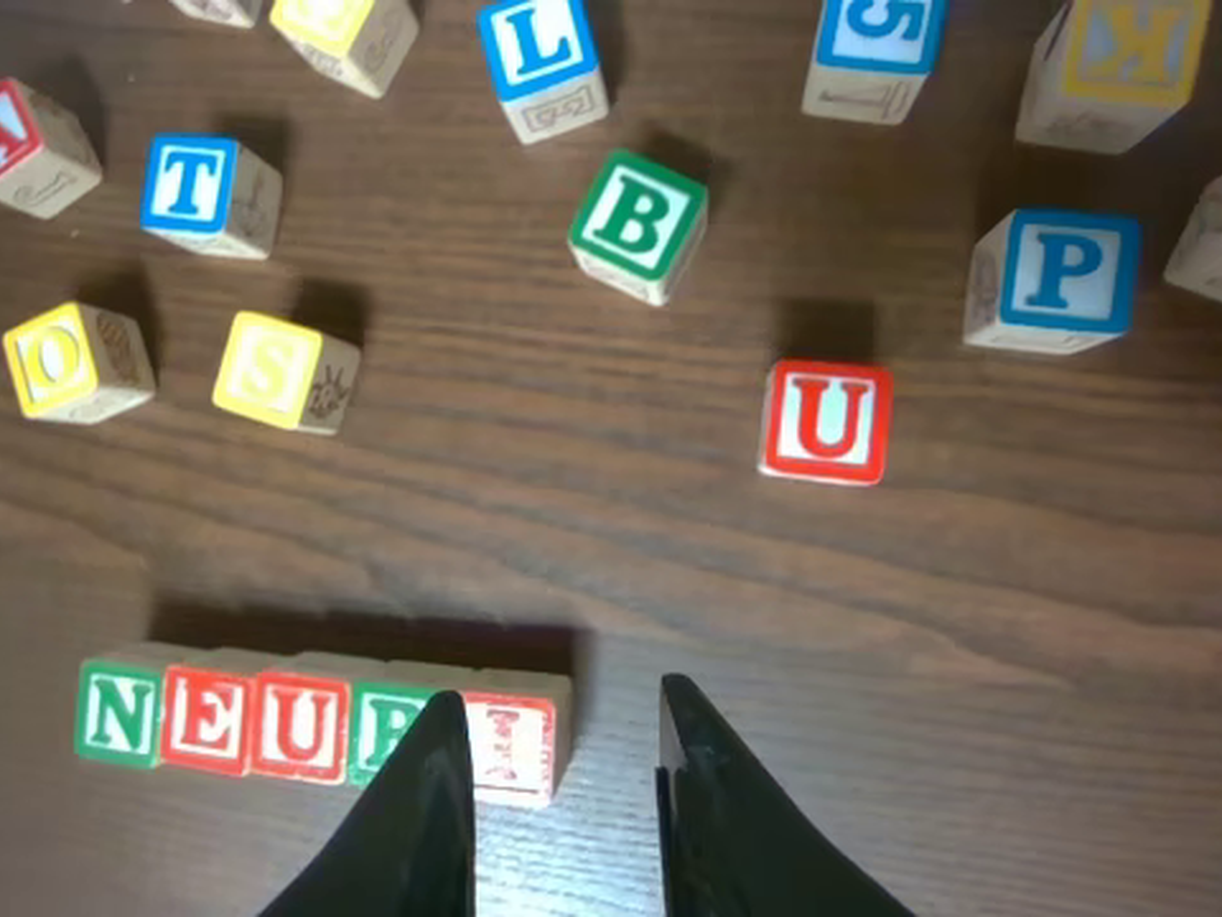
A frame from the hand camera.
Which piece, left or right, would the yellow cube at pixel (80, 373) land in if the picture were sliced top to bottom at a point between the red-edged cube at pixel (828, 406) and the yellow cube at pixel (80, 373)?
Left.
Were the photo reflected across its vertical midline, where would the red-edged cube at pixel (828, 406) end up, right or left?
Left.
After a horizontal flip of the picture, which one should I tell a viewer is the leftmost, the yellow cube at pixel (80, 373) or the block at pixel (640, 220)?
The block.
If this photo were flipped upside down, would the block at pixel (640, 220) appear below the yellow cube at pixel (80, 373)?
Yes.
